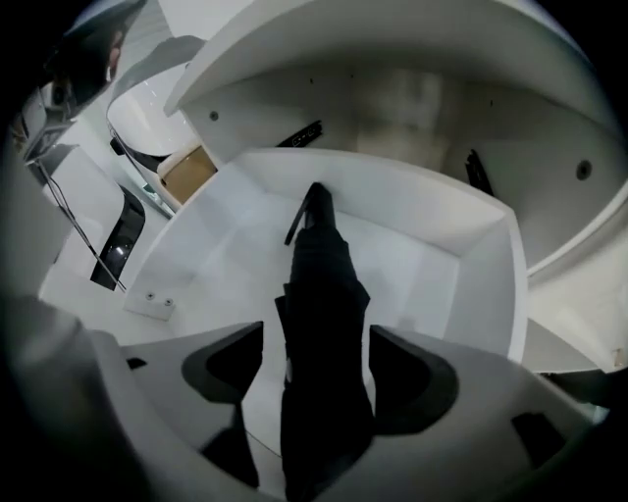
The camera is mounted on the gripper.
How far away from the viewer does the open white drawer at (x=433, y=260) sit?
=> 15.0 centimetres.
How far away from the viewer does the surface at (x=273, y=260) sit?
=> 18.8 centimetres.
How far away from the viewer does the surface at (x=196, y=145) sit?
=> 21.0 centimetres.
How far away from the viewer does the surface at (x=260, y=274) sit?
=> 18.3 centimetres.
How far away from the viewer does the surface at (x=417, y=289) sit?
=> 14.2 centimetres.
